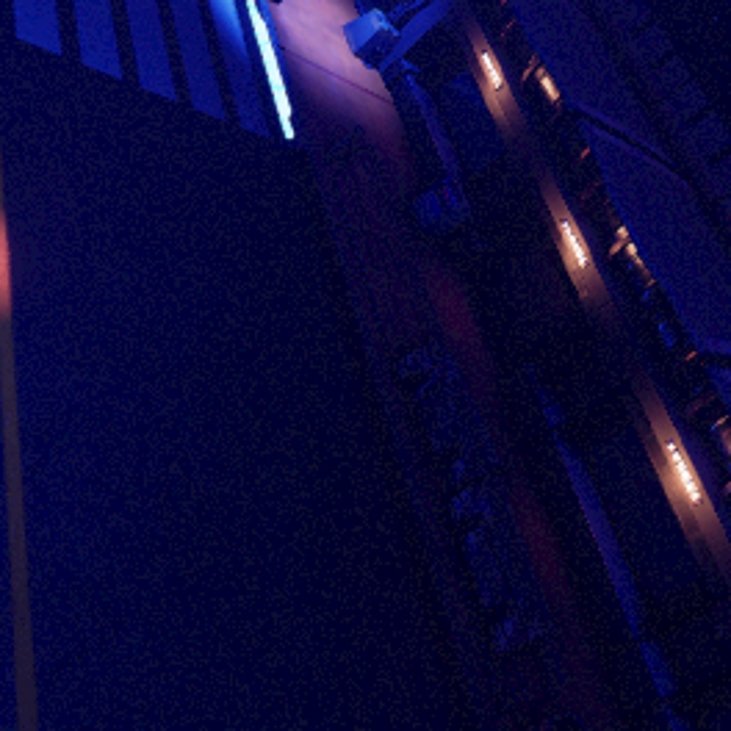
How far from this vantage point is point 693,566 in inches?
629

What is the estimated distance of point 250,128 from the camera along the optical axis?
1730 cm

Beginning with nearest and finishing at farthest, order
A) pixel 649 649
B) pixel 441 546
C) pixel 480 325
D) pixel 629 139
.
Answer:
pixel 629 139
pixel 441 546
pixel 649 649
pixel 480 325

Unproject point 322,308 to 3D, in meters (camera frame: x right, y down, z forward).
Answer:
(-0.67, -1.09, 16.01)

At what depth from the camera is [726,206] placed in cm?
1520

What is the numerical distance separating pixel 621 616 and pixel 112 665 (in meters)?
9.18

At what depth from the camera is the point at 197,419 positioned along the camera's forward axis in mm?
12899

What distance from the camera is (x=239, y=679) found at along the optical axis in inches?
450

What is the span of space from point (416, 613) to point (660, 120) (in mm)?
10008

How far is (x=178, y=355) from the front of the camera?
1321 centimetres

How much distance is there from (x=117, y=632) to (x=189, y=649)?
888 millimetres

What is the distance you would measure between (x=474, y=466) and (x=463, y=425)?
94 cm

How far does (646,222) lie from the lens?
474 inches

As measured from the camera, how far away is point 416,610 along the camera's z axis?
45.7 ft

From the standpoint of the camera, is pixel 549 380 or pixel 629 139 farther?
pixel 549 380

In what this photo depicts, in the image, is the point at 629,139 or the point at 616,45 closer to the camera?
the point at 629,139

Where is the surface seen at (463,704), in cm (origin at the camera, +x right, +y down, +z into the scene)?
(153, 471, 1365)

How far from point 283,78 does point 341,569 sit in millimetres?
10543

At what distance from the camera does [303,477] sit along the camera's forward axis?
44.9 feet

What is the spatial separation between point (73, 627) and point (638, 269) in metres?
11.3

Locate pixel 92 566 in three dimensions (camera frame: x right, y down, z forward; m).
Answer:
(-2.86, 2.06, 10.89)

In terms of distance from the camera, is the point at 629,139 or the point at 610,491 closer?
the point at 629,139

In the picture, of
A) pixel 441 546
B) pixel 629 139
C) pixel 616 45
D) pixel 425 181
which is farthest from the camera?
pixel 425 181
